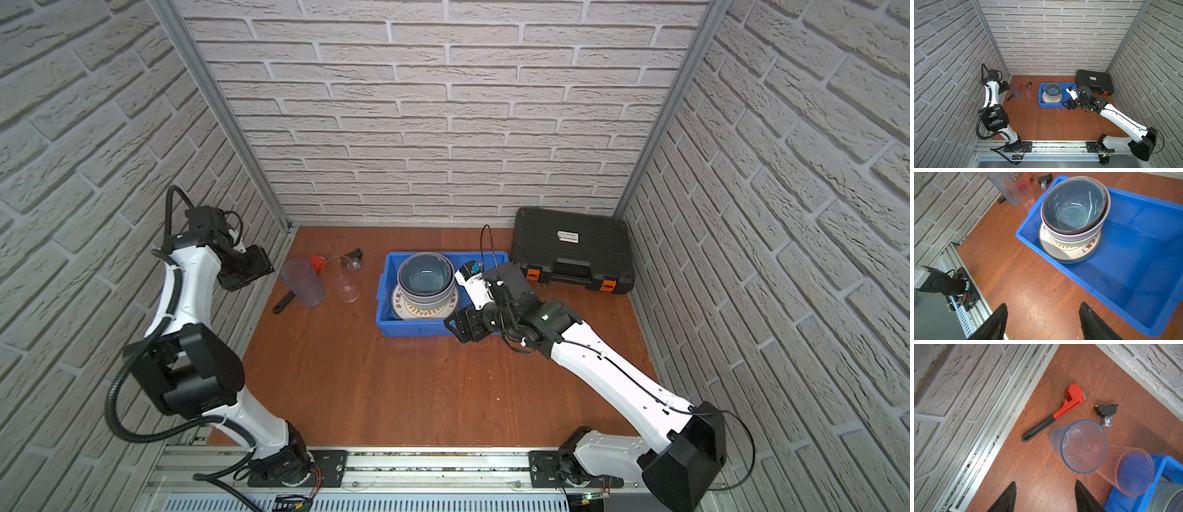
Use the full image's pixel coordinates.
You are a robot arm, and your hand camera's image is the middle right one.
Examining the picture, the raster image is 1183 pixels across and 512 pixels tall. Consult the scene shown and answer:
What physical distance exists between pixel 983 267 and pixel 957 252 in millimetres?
231

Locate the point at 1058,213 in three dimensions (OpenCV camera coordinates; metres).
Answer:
(0.044, -0.110, 0.269)

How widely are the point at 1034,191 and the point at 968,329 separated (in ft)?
2.079

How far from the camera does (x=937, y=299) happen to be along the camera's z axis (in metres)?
0.464

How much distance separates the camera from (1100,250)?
0.975ft

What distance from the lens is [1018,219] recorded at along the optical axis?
45.9cm

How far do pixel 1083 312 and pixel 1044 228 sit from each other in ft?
0.960

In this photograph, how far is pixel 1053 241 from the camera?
0.325 metres

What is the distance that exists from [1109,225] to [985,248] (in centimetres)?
53.4

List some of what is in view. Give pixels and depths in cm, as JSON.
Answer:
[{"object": "dark blue bowl", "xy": [1072, 205], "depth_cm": 26.6}]

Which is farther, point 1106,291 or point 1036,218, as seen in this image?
point 1036,218

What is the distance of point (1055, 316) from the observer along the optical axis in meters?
0.288

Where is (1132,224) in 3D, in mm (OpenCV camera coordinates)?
(265, -80, 278)

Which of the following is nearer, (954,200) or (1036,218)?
(1036,218)

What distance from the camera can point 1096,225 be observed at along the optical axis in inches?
7.61

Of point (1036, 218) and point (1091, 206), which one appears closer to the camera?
point (1091, 206)

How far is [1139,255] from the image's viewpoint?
263mm

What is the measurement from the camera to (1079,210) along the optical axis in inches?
10.24
